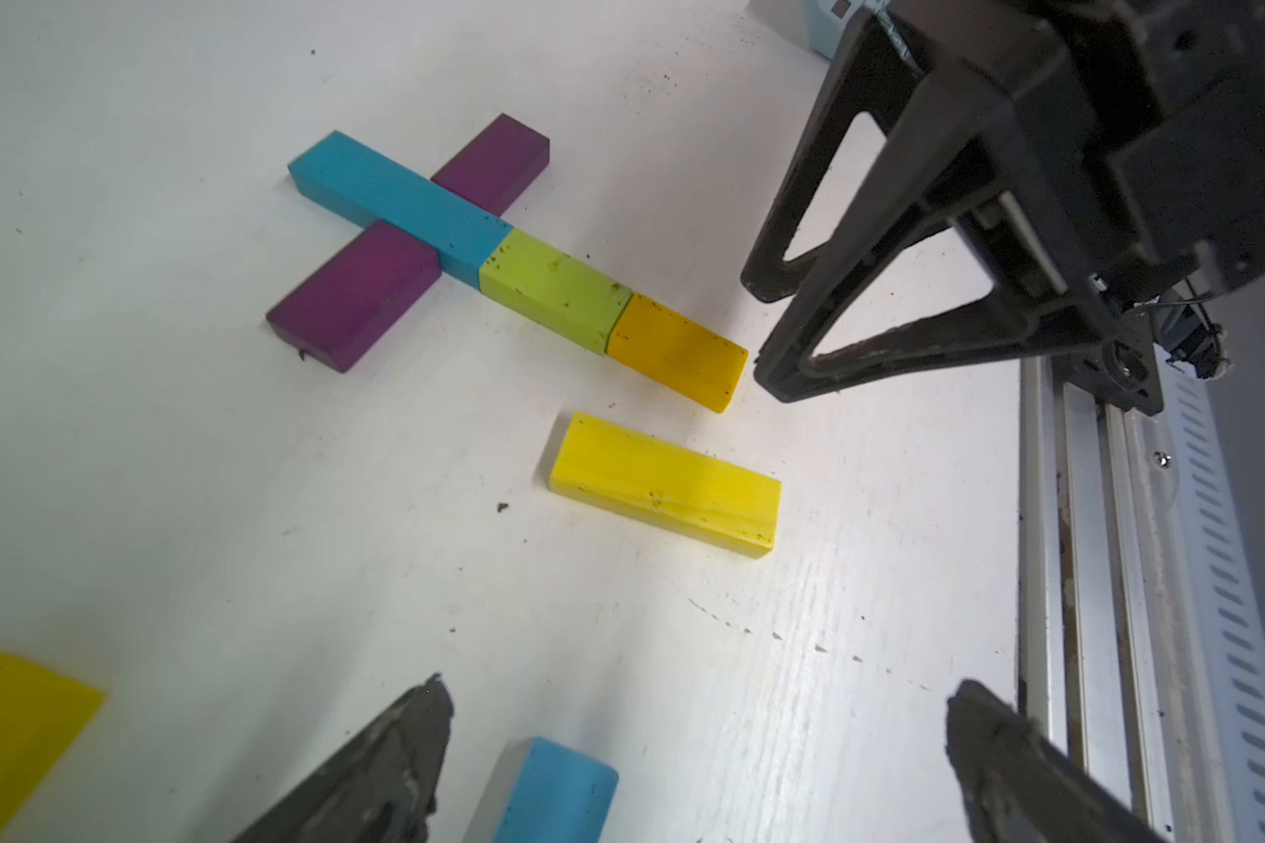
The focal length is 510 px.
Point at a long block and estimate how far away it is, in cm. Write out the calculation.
Location: (545, 285)
Edge pixels: (491, 256), (616, 322)
Size in pixels = √((616 - 491)² + (322 - 256)²) = 141 px
Real size ≈ 6.0 cm
Depth = focal length × real size / size in pixels = 510 × 6.0 / 141 = 21.7 cm
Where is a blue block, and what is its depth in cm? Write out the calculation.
Location: (358, 184)
Edge pixels: (303, 154), (490, 255)
Size in pixels = √((490 - 303)² + (255 - 154)²) = 213 px
Real size ≈ 9.0 cm
Depth = focal length × real size / size in pixels = 510 × 9.0 / 213 = 21.5 cm
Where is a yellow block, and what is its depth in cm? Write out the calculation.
Location: (616, 468)
Edge pixels: (560, 450), (776, 523)
Size in pixels = √((776 - 560)² + (523 - 450)²) = 228 px
Real size ≈ 8.9 cm
Depth = focal length × real size / size in pixels = 510 × 8.9 / 228 = 19.9 cm
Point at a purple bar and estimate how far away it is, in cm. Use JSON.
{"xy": [337, 314], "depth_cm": 19.4}
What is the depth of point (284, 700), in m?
0.153
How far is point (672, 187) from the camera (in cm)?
29.3
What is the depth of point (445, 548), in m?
0.182
